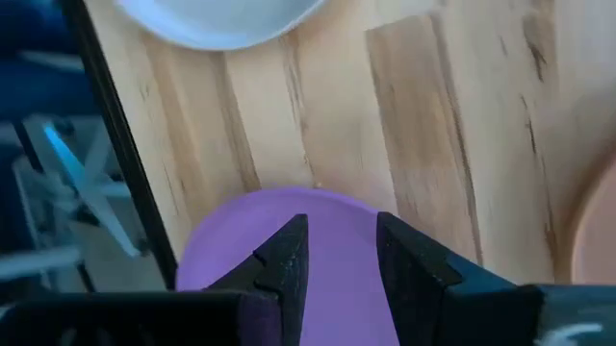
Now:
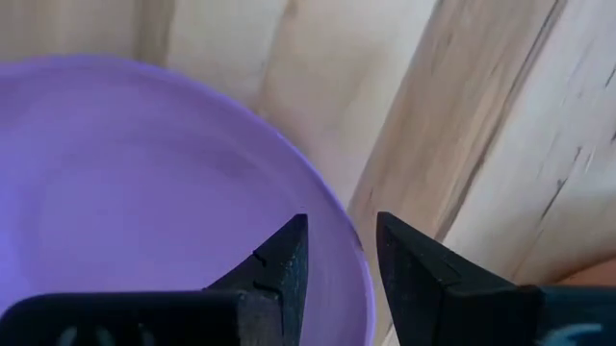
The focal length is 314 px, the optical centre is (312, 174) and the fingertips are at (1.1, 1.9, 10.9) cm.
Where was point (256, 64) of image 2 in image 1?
[301, 159]
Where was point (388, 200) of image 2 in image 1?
[421, 202]
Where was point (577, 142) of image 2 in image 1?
[516, 95]
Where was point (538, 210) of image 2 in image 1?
[528, 149]
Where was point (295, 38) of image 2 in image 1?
[315, 137]
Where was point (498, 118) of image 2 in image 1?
[452, 109]
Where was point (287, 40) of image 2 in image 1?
[311, 140]
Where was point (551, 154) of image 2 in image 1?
[505, 111]
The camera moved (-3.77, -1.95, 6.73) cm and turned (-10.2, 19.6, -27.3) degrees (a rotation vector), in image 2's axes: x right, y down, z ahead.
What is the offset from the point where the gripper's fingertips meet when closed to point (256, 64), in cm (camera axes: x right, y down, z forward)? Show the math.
Match in image 1: (301, 159)
Lens distortion: small
Without the rotation = (301, 159) rotated by (10.2, -19.6, 27.3) degrees = (213, 70)
Shift in x = 213 − 256 = -43 px
Pixels from centre = 213 − 312 = -99 px
Depth = (focal length × move right − pixels from centre × move ahead) / shift = (314 × (-3.77) − (-99) × 6.73) / (-43) = (-1183.78 − (-666.27)) / (-43) = -517.51 / (-43) = 12.0 cm
Right of the camera = (x − centre x) × depth / focal length = (256 − 312) × 12.0 / 314 = -2.1 cm
Down from the camera = (y − centre y) × depth / focal length = (64 − 174) × 12.0 / 314 = -4.2 cm
Offset = (right, down, depth) − fingertips = (-2.1, -4.2, 12.0) − (1.1, 1.9, 10.9) = (-3.2, -6.1, 1.1) cm
Between the fingers? no
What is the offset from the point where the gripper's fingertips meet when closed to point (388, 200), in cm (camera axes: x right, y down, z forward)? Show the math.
Match in image 1: (421, 202)
Lens distortion: small
Without the rotation = (421, 202) rotated by (10.2, -19.6, 27.3) degrees = (302, 167)
Shift in x = 302 − 388 = -86 px
Pixels from centre = 302 − 312 = -10 px
Depth = (focal length × move right − pixels from centre × move ahead) / shift = (314 × (-3.77) − (-10) × 6.73) / (-86) = (-1183.78 − (-67.3)) / (-86) = -1116.48 / (-86) = 13.0 cm
Right of the camera = (x − centre x) × depth / focal length = (388 − 312) × 13.0 / 314 = 3.1 cm
Down from the camera = (y − centre y) × depth / focal length = (200 − 174) × 13.0 / 314 = 1.1 cm
Offset = (right, down, depth) − fingertips = (3.1, 1.1, 13.0) − (1.1, 1.9, 10.9) = (2.0, -0.8, 2.1) cm
Between the fingers? no
